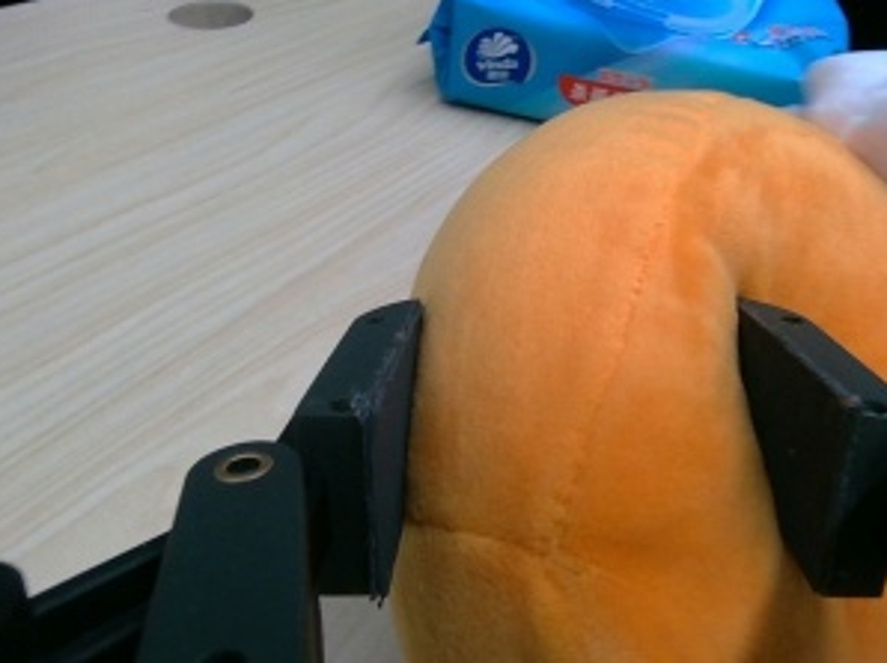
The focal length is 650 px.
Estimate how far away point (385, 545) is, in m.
0.076
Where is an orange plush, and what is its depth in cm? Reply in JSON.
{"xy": [674, 203], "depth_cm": 9.2}
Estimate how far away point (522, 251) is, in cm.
8.9
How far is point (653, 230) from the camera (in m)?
0.090
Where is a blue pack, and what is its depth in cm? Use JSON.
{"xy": [555, 34], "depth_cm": 29.6}
